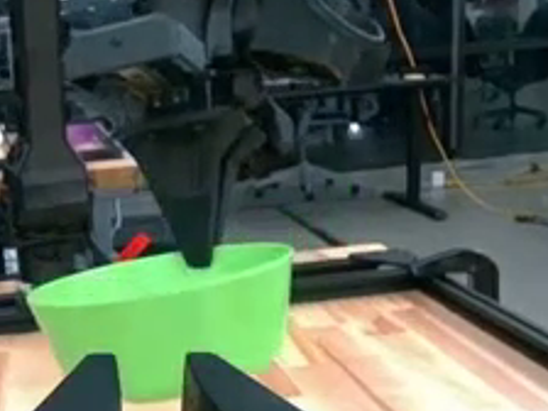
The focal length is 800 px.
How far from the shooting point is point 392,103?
15.187 ft

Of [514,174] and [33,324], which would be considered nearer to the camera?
[33,324]

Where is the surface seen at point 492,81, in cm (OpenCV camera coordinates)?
(117.8, -67.8, 490.3)

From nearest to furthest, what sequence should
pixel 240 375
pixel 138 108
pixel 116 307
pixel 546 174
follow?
1. pixel 240 375
2. pixel 116 307
3. pixel 138 108
4. pixel 546 174

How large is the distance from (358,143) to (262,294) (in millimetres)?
4351

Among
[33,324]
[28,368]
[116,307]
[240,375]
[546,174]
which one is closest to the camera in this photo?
[240,375]

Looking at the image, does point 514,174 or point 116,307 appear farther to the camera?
point 514,174

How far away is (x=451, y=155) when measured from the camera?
4.902 m

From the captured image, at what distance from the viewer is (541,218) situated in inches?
158.79

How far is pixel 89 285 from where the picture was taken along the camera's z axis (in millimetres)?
385

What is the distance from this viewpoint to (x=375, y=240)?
3.809 meters

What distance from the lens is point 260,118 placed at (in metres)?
0.463

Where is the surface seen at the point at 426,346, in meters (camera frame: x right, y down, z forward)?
(0.121, 0.117, 0.691)

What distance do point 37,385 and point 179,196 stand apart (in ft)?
0.966

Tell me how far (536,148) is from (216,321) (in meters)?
4.933

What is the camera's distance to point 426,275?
2.692ft

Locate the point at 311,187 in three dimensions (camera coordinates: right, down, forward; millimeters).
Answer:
(186, -96, 4604)

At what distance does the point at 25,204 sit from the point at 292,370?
0.276m

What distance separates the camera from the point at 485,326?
72.5 centimetres

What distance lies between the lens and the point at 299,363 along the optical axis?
65.6 cm

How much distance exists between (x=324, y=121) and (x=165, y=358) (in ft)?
14.187

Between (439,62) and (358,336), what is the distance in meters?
4.278
